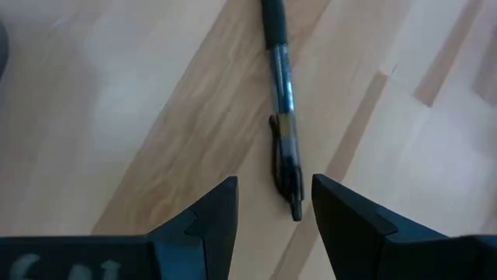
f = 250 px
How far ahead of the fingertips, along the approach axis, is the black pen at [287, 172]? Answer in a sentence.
Moving straight along its axis, the tool tip reaches the level of the black pen at [287, 172] after 1.7 cm.
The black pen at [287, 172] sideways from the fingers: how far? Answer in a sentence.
Compared with the fingertips, the black pen at [287, 172] sits off to the side by 0.8 cm to the right.
